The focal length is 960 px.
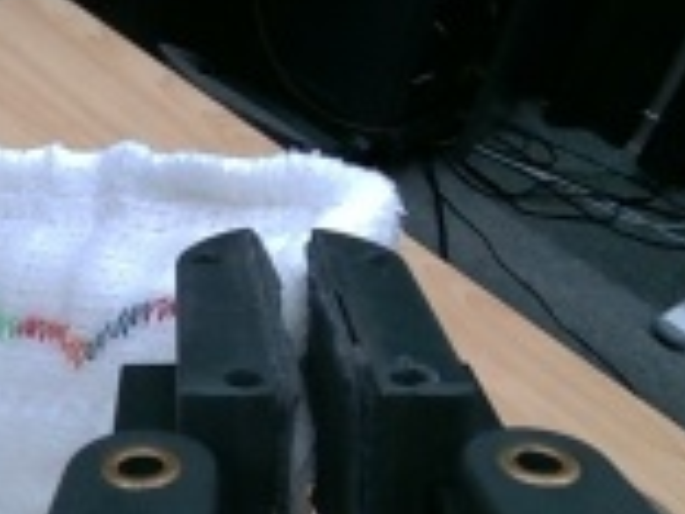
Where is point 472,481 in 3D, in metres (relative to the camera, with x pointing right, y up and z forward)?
(0.009, -0.016, 0.071)

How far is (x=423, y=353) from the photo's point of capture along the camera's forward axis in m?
0.083

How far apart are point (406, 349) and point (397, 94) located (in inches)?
66.67

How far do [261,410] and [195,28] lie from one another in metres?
1.827

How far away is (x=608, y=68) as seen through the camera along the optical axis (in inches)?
86.16

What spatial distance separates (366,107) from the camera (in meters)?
1.752

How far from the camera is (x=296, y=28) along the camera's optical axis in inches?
68.24

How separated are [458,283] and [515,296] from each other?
120.5cm

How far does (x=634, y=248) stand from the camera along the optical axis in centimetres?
198.2

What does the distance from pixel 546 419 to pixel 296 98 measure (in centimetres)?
137.2

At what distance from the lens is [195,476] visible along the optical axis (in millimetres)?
67

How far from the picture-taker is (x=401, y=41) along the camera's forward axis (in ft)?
5.465

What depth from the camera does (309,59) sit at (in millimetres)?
1751

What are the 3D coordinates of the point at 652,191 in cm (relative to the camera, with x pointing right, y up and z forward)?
(65.2, 14.2, 216.0)

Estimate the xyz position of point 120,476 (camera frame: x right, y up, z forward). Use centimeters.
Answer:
(-1.6, -1.6, 6.7)

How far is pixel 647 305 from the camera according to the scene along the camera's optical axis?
1833mm
